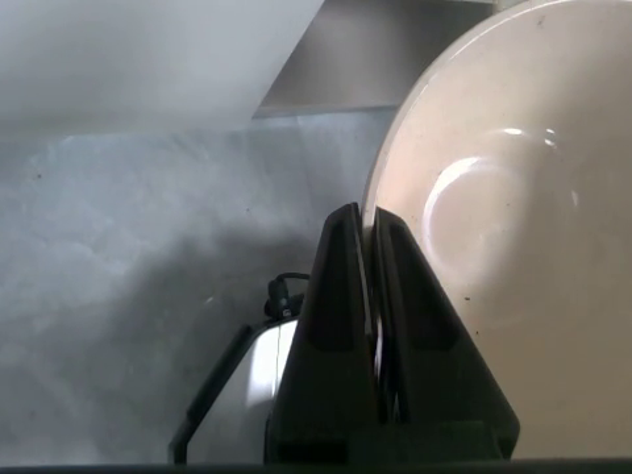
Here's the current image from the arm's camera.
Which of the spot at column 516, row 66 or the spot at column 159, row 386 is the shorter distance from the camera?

The spot at column 516, row 66

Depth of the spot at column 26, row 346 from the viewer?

59.1cm

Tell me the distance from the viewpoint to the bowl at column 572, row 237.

16.6cm

